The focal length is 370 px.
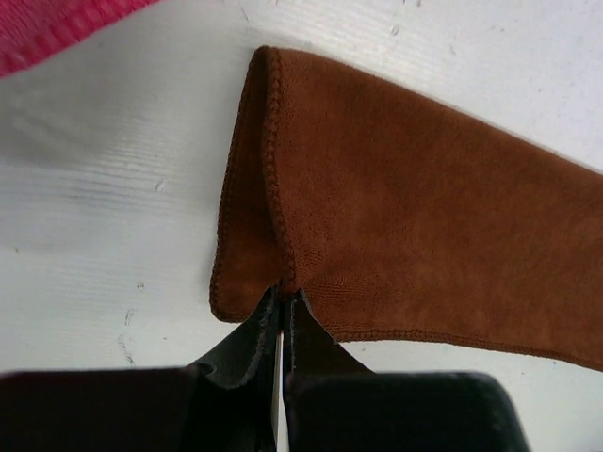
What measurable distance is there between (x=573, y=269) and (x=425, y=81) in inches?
7.74

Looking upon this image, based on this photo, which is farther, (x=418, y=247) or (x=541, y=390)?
(x=541, y=390)

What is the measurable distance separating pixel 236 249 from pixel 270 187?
4.4 centimetres

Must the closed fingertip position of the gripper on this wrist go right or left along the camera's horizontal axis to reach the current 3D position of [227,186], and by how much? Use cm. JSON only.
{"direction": "left", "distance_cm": 3.4}

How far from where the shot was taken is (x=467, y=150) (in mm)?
210

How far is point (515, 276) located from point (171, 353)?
0.244 meters

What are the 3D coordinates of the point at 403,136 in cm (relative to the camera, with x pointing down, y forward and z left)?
(-5.1, 19.9, -5.2)

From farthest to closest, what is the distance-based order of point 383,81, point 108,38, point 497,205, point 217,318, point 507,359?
point 507,359
point 497,205
point 217,318
point 383,81
point 108,38

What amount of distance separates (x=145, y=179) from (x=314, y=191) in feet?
0.282

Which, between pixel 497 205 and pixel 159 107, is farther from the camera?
pixel 497 205

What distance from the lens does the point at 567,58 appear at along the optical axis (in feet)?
0.675

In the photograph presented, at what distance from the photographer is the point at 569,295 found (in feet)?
0.941

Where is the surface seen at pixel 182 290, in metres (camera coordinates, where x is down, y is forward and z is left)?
(0.036, 0.215, 0.074)

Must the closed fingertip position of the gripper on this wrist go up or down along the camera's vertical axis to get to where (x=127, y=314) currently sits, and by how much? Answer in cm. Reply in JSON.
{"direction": "down", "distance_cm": 2.5}

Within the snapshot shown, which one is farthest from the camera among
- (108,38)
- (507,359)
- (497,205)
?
(507,359)

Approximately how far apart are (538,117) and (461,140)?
2.19 inches

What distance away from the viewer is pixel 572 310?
0.965ft

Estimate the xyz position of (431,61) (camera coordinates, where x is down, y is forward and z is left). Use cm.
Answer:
(-8.7, 19.0, -6.5)

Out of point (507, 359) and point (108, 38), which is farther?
point (507, 359)

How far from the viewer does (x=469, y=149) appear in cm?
21.0

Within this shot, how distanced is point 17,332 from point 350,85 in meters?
0.226

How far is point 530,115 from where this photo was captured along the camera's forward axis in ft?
0.709

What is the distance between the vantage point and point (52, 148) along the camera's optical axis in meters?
0.170

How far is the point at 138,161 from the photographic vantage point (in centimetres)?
18.0

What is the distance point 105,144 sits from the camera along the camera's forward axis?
0.570 ft

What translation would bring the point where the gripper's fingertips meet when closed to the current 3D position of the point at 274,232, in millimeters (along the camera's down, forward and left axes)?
(-23, 38, 9)

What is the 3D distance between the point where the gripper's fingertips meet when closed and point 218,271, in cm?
7.1
